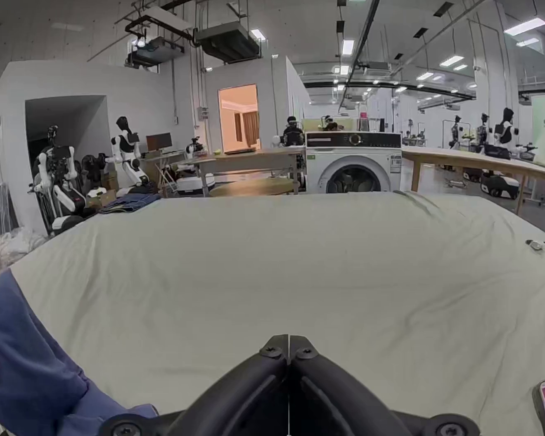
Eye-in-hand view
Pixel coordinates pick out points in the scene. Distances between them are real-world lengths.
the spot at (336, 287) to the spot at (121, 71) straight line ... 617 cm
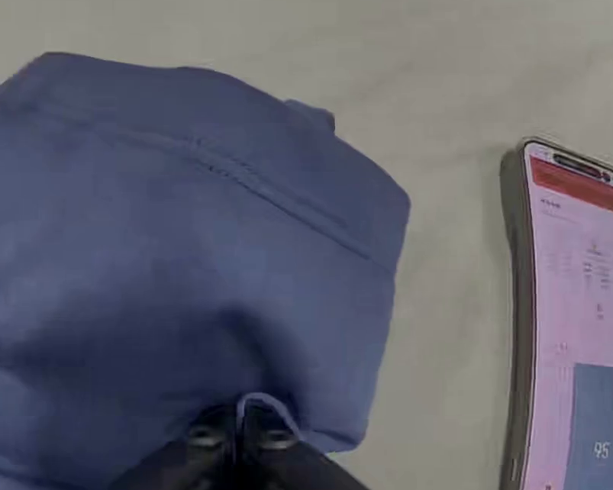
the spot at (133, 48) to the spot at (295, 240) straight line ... 12 cm
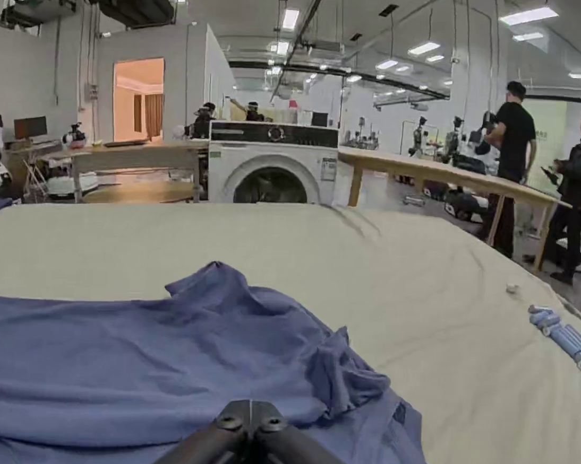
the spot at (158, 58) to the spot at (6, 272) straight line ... 630 cm
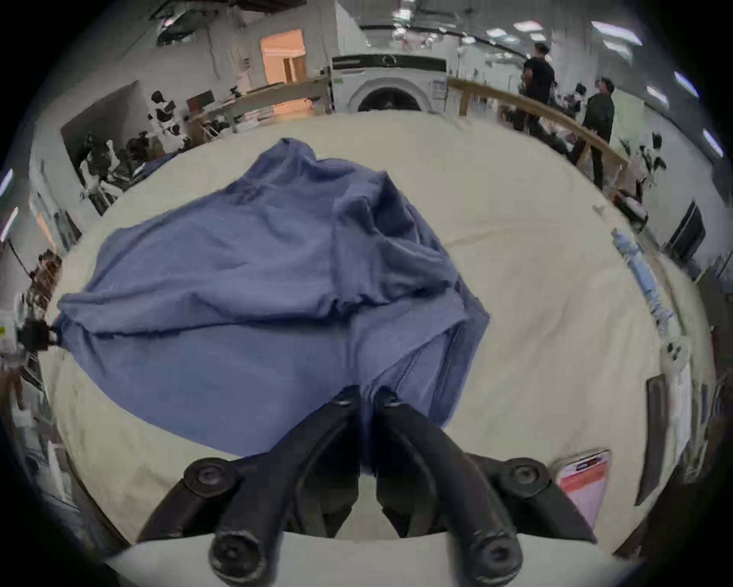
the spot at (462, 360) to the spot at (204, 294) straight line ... 26 cm
